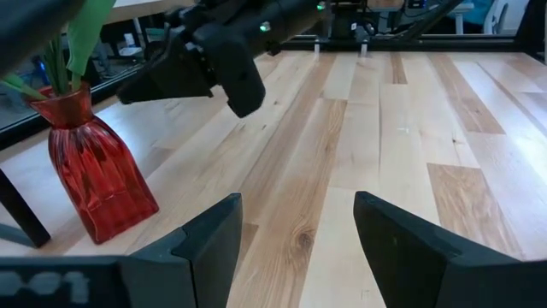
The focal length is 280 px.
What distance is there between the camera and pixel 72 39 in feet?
0.53

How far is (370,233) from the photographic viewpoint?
9.1 centimetres

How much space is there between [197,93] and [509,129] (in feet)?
1.12

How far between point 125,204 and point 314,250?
14.7cm

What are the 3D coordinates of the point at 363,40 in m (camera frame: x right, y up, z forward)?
(0.200, 0.262, 0.622)

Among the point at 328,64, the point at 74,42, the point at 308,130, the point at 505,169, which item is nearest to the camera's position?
the point at 74,42

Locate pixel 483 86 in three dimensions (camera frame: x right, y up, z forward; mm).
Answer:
(318, 107, 418)

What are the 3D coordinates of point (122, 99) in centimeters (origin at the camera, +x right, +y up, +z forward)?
(-13.4, 5.0, 24.0)

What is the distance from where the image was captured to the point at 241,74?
0.18 m

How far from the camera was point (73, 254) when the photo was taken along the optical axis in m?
0.20

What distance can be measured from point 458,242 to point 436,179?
20.9cm

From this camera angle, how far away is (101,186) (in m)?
0.20

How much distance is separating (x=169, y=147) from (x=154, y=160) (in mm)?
27

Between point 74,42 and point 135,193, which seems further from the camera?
point 135,193

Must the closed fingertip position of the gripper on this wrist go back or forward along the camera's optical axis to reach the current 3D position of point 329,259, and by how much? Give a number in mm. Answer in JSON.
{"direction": "forward", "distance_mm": 77}

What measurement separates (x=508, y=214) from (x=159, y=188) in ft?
0.96

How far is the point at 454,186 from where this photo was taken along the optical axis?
0.24 m

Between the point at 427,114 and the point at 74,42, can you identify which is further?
the point at 427,114

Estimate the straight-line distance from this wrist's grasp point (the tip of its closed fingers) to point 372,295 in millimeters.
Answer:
97

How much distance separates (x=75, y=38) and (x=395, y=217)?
0.640ft

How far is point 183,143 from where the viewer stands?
332 mm

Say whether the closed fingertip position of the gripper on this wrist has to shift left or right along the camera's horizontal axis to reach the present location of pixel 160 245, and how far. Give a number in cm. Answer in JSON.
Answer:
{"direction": "left", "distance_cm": 3.7}

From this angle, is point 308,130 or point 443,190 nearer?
point 443,190

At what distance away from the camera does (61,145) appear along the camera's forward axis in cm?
18.1

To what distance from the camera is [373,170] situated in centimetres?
26.4

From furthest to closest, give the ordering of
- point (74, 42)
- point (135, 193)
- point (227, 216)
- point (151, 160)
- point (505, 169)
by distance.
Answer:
point (151, 160) → point (505, 169) → point (135, 193) → point (74, 42) → point (227, 216)

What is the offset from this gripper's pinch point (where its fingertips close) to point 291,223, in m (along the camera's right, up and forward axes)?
(0.002, -0.033, 0.106)
